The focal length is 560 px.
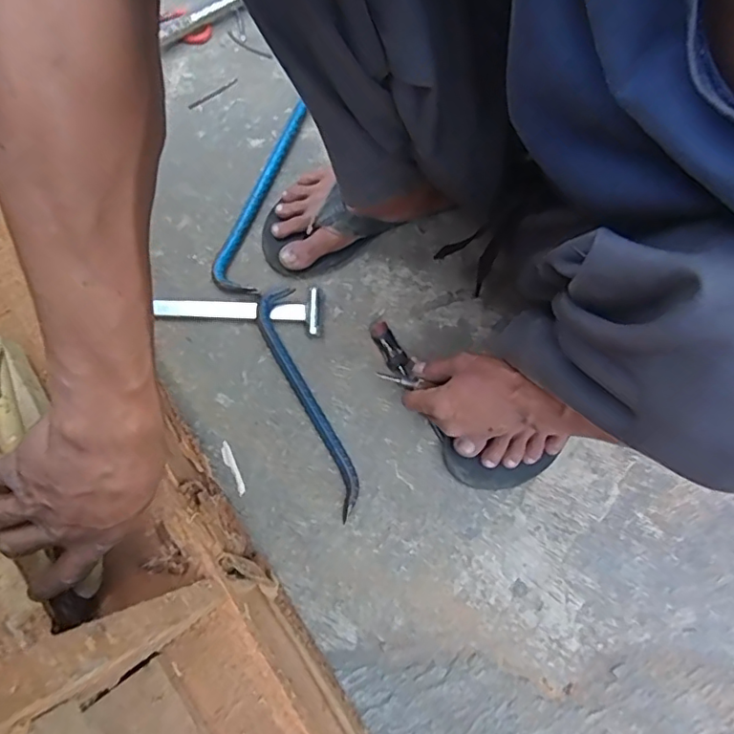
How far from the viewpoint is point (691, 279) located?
21.2cm

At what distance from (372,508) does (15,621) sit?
331 millimetres

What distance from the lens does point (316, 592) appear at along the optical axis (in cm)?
59.0

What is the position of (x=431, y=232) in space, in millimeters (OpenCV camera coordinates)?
(79, -165, 692)

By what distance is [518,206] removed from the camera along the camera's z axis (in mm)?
482

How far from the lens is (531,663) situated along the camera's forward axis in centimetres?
57.2

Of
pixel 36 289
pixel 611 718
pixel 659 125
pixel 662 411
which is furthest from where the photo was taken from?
pixel 611 718

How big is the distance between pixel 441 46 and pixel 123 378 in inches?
10.75

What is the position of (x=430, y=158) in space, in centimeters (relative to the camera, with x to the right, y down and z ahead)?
(4.9, -16.2, 43.7)

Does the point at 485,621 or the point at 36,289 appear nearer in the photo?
the point at 36,289

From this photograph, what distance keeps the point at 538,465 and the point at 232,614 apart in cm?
34.8

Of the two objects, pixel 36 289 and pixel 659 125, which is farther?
pixel 36 289

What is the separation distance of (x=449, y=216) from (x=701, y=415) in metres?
0.511

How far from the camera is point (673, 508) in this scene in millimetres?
605

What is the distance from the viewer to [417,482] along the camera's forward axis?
617 mm

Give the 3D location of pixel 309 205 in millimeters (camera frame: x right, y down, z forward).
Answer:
(-68, -190, 665)

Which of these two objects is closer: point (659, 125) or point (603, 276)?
point (659, 125)

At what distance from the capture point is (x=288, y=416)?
641 millimetres

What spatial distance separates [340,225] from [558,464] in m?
0.363

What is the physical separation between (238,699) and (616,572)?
1.314ft

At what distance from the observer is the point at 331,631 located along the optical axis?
582mm

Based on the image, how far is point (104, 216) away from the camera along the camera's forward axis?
0.259 m

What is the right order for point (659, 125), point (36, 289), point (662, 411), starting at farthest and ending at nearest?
point (36, 289) > point (662, 411) > point (659, 125)
